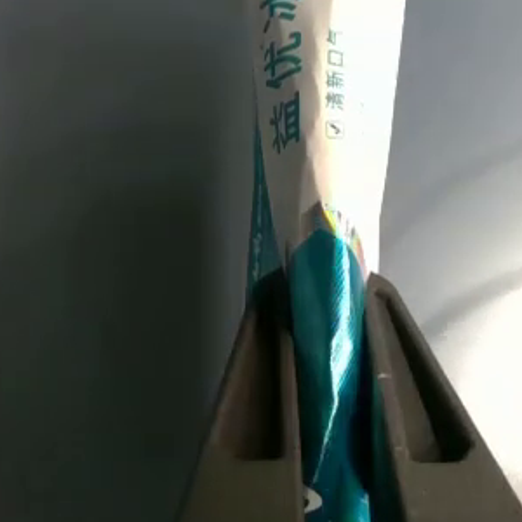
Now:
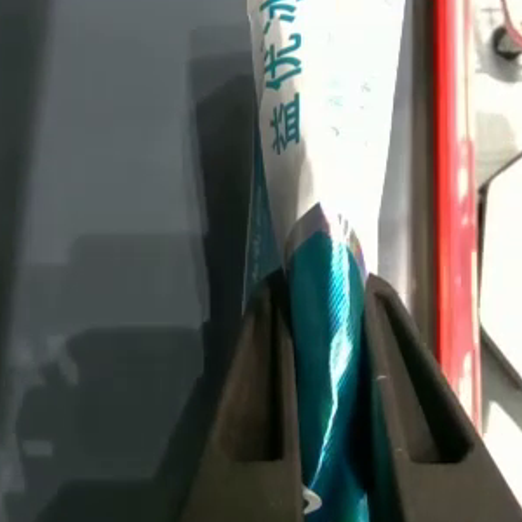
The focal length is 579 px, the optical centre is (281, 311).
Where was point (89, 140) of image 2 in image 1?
hidden
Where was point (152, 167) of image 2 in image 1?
hidden
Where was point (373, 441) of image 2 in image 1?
on the gripper
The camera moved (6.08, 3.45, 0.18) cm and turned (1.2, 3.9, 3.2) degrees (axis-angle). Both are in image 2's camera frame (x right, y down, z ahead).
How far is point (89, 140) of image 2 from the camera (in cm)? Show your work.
In image 1: hidden, so can't triangulate
Depth: about 21.5 cm
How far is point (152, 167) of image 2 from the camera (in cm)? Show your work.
In image 1: hidden, so can't triangulate
Depth: about 21.3 cm
